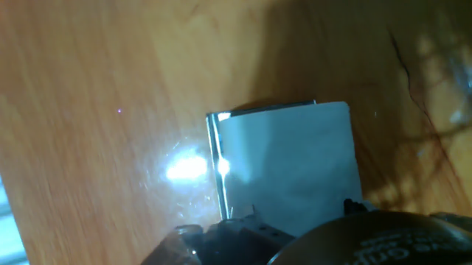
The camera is 31.0 cm above the table.
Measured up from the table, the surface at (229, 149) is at 8.9 cm.
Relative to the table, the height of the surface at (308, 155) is 11.1 cm.
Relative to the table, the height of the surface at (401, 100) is 0.0 cm.
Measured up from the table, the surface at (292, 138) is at 11.1 cm.
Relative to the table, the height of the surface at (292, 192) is 11.2 cm.
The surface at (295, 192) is 11.2 cm above the table.
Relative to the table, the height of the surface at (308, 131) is 11.1 cm.
